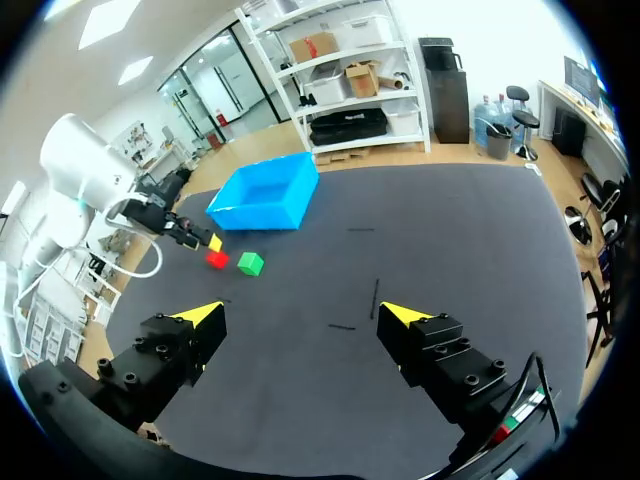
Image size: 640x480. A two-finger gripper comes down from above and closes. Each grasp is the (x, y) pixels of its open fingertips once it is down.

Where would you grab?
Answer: [[253, 278], [264, 257]]

